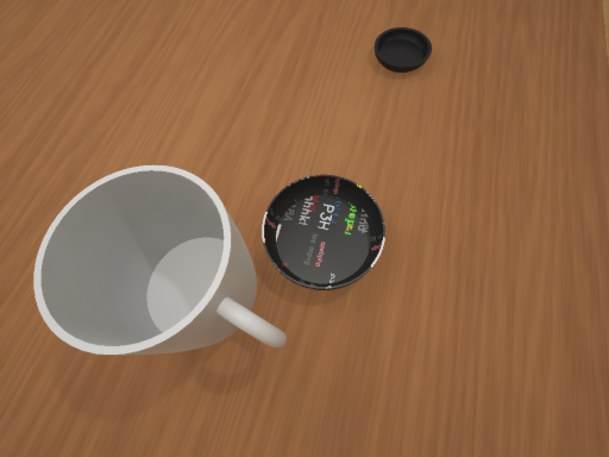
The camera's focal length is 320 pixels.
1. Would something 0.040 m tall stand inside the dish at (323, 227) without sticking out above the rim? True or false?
false
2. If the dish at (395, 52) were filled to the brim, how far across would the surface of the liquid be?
0.052 m
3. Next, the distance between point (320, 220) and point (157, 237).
0.129 m
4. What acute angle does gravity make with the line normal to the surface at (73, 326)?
90 degrees
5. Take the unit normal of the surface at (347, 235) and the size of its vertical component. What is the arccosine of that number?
0 degrees
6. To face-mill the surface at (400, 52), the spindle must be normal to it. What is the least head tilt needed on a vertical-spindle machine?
0 degrees
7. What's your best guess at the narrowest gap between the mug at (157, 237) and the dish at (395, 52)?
0.233 m
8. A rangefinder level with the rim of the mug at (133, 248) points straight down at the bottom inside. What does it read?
0.093 m
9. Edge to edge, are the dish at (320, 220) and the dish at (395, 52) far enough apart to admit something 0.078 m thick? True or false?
true
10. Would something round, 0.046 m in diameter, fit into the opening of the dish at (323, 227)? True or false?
true
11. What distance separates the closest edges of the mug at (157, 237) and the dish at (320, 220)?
0.012 m
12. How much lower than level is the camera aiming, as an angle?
68 degrees
